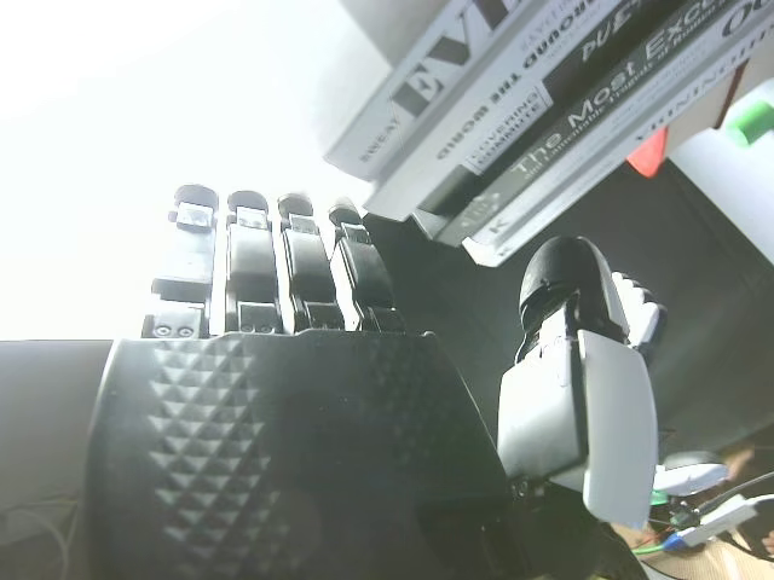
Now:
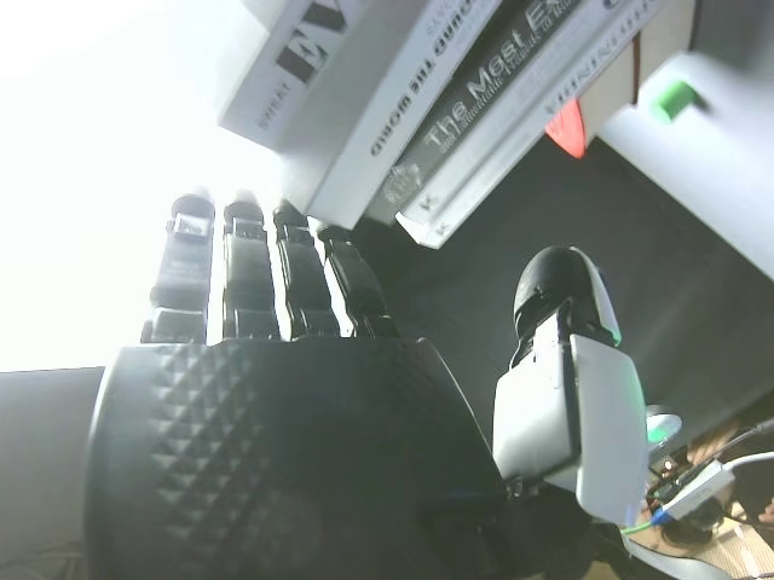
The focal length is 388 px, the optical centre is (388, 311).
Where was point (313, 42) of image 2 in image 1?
[433, 77]
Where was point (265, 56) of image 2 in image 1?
[384, 92]
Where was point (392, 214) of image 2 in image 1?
[461, 238]
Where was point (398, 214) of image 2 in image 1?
[467, 238]
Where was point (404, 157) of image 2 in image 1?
[487, 185]
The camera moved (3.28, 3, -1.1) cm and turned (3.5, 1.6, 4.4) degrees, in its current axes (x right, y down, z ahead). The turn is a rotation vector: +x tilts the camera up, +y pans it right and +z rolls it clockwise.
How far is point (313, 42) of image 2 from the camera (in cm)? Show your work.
Match in image 1: (433, 77)
Lens distortion: too large to triangulate
Depth by eye ≈ 13.9 cm
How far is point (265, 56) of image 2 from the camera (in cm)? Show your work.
Match in image 1: (384, 92)
Lens distortion: too large to triangulate
Depth by eye ≈ 13.4 cm
